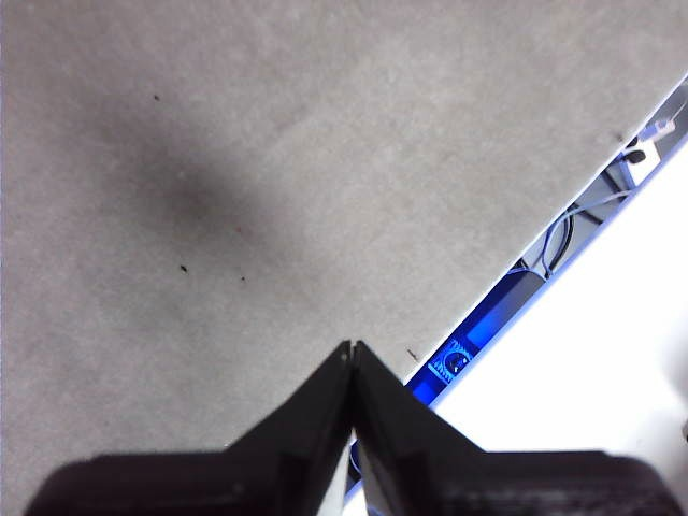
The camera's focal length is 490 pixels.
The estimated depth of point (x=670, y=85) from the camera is 36.4 centimeters.
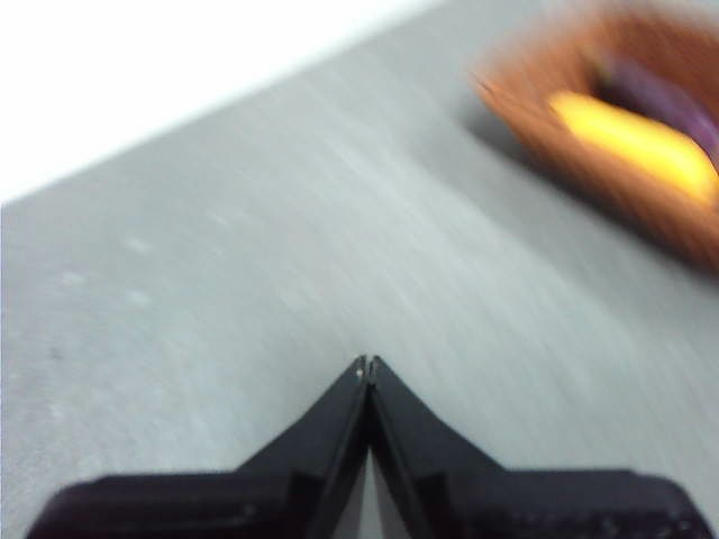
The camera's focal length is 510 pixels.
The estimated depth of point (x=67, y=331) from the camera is 43.9 centimeters.
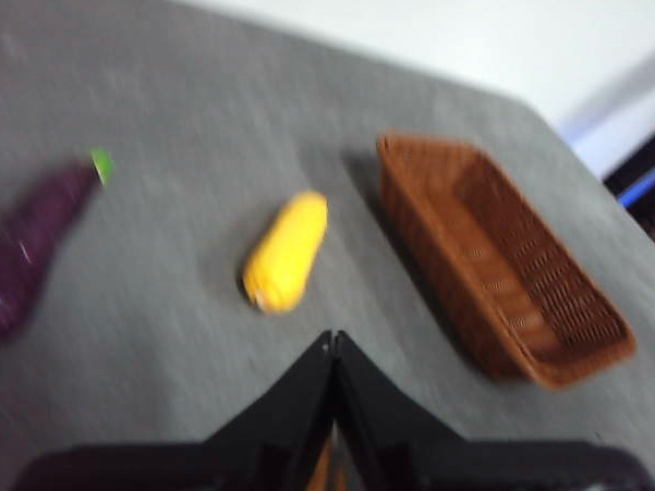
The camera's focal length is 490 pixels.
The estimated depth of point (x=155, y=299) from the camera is 33.3 centimeters.
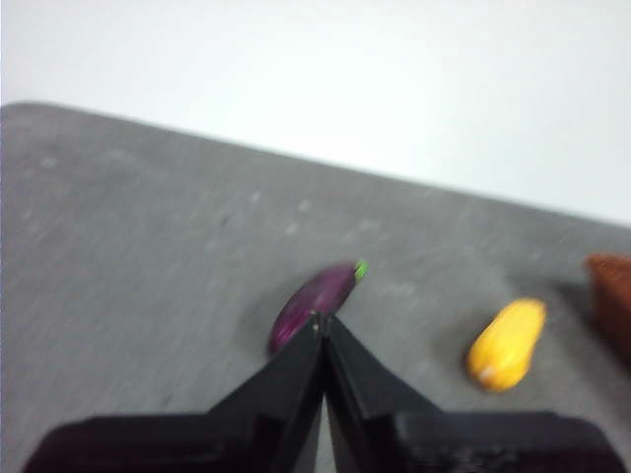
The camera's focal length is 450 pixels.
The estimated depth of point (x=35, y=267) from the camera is 34.8 centimeters.
